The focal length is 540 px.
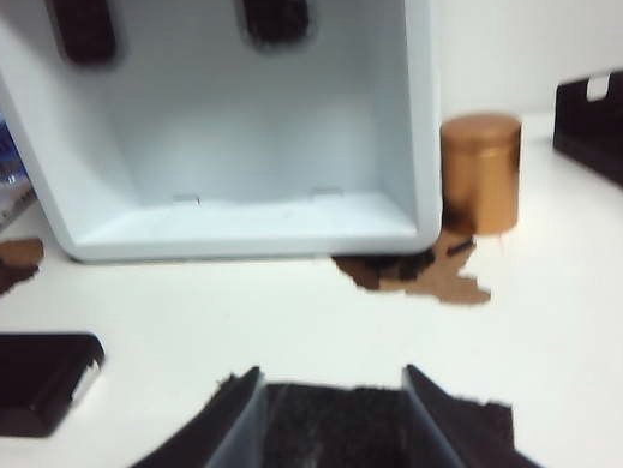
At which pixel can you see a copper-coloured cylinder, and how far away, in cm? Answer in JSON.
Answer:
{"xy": [480, 174], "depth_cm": 31.2}

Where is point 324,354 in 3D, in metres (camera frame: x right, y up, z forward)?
(0.006, -0.058, 0.261)

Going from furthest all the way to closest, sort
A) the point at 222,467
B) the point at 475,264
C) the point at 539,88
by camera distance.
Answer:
1. the point at 539,88
2. the point at 475,264
3. the point at 222,467

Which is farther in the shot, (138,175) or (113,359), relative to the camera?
(138,175)

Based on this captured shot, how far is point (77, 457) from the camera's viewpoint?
0.765ft

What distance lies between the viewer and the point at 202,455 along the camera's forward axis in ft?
0.237

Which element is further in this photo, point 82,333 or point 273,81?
point 273,81

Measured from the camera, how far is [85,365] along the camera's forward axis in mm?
268

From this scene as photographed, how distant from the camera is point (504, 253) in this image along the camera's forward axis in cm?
31.0

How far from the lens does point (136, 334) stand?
30.0 centimetres

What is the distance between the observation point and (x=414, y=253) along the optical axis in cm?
32.4

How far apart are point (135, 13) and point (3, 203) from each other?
0.271 m

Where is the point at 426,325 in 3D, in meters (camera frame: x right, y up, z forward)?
(0.057, -0.045, 0.267)

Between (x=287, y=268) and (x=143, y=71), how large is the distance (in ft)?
0.482

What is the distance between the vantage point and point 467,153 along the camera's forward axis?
1.012 feet

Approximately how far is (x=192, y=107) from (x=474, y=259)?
0.195 m

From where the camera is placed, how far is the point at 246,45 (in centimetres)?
30.4

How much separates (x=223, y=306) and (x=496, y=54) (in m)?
0.343
